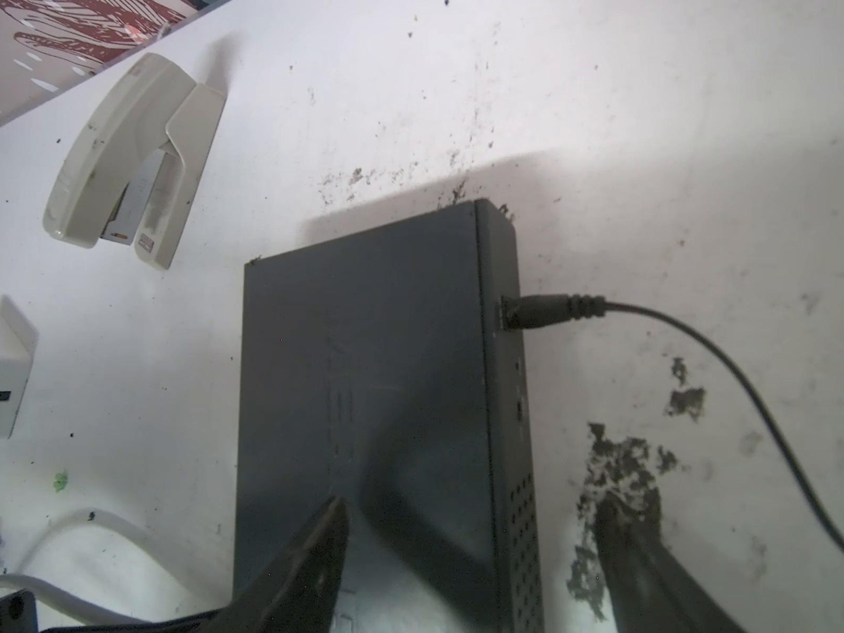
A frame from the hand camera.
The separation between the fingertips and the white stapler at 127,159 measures 228 mm.
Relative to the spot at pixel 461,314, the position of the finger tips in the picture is lower.
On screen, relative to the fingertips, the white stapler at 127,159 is higher.
